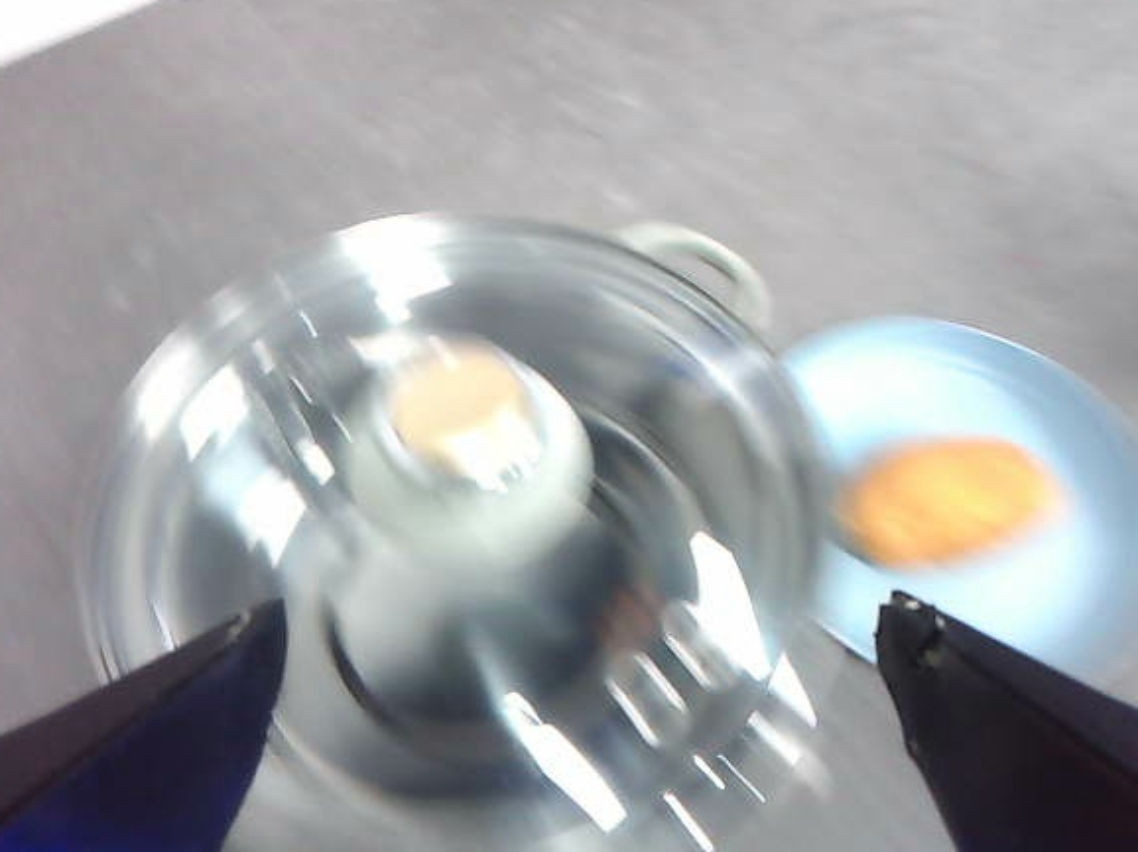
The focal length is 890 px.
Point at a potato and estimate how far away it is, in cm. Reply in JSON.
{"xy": [946, 498], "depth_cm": 41.4}
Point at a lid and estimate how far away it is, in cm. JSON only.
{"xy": [237, 463], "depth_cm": 33.3}
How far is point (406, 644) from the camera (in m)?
0.37
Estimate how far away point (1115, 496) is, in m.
0.45
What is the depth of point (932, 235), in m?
0.54
